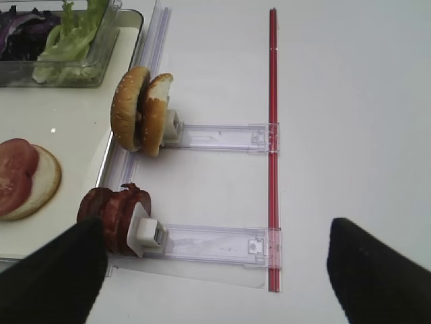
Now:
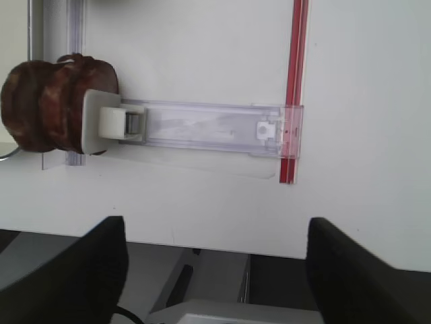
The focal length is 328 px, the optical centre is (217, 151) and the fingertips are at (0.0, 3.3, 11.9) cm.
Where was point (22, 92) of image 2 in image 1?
[94, 203]
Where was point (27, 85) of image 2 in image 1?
[97, 200]
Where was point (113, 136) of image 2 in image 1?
[147, 238]
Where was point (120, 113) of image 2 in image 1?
[153, 221]
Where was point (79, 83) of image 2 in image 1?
[132, 199]
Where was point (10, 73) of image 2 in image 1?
[90, 190]
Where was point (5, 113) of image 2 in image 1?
[81, 213]
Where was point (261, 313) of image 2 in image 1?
out of view
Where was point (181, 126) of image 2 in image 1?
[192, 244]
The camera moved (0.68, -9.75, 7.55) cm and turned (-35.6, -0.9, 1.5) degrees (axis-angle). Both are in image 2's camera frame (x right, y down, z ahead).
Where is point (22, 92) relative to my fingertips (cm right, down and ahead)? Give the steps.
Same point in image 1: (94, 203)
Lens distortion: small
With the camera's turn undone = (94, 203) rotated by (35.6, 0.9, -1.5) degrees = (87, -9)
Parallax in y = -9 - 92 = -101 px
Pixels from centre = -9 - 151 = -160 px
Depth = (focal length * move down - pixels from centre * move ahead) / parallax = (328 * (-9.75) - (-160) * 7.55) / (-101) = (-3198 - (-1208)) / (-101) = -1990 / (-101) = 19.7 cm
Right of the camera: about -11.5 cm
Down from the camera: about -3.5 cm
From the fingertips = (right, down, depth) - fingertips = (-11.5, -3.5, 19.7) - (0.0, 3.3, 11.9) = (-11.5, -6.8, 7.8) cm
If I closed now, would that point be between the fingertips? no
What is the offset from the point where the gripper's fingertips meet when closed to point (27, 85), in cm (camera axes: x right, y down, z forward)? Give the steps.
Same point in image 1: (97, 200)
Lens distortion: small
With the camera's turn undone = (97, 200) rotated by (35.6, 0.9, -1.5) degrees = (89, -13)
Parallax in y = -13 - 85 = -98 px
Pixels from centre = -13 - 151 = -164 px
Depth = (focal length * move down - pixels from centre * move ahead) / parallax = (328 * (-9.75) - (-164) * 7.55) / (-98) = (-3198 - (-1238.2)) / (-98) = -1959.8 / (-98) = 20.0 cm
Right of the camera = (x - centre x) * depth / focal length = (27 - 217) * 20.0 / 328 = -11.6 cm
Down from the camera = (y - centre y) * depth / focal length = (85 - 151) * 20.0 / 328 = -4.0 cm
From the fingertips = (right, down, depth) - fingertips = (-11.6, -4.0, 20.0) - (0.0, 3.3, 11.9) = (-11.6, -7.3, 8.1) cm
If I closed now, would that point be between the fingertips? no
